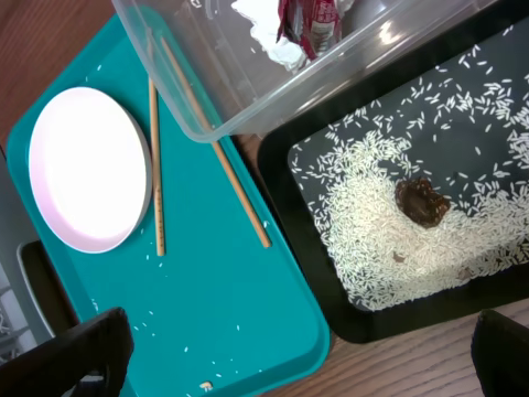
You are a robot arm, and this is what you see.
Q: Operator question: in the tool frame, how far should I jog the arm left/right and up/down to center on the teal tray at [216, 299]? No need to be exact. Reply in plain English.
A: You'd move 9 cm left and 18 cm down.
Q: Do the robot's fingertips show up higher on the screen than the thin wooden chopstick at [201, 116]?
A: No.
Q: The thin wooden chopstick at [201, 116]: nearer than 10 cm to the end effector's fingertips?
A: No
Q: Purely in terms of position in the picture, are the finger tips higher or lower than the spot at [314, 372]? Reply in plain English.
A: The finger tips are higher in the picture.
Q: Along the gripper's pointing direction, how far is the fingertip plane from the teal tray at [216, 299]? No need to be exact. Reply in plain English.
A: 23 cm along the approach axis.
